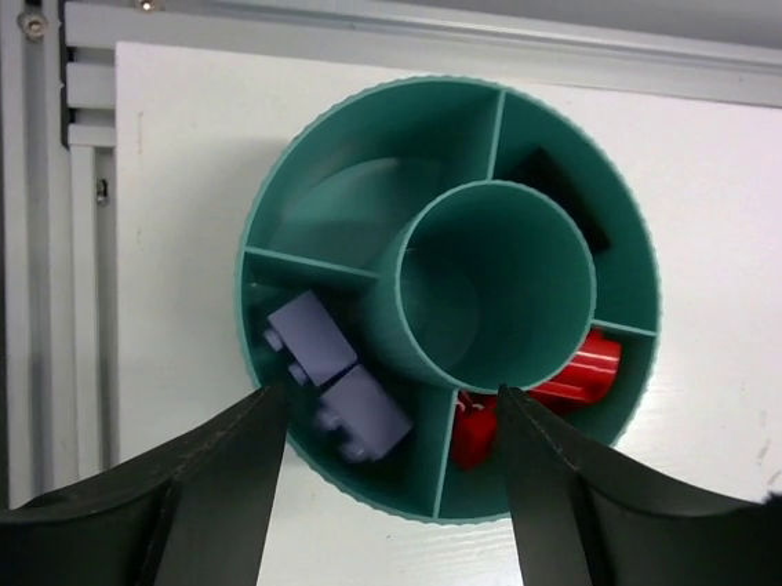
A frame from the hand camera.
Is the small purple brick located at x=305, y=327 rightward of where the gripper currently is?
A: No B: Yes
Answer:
A
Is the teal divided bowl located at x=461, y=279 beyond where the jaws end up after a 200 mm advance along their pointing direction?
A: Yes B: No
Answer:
B
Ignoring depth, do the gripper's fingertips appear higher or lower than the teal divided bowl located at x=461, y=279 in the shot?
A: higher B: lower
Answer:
B
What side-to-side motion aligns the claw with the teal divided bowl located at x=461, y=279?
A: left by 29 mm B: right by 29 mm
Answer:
B
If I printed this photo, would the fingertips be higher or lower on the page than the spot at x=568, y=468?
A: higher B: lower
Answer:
A
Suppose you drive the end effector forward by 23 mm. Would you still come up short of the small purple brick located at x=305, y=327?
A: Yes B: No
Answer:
A
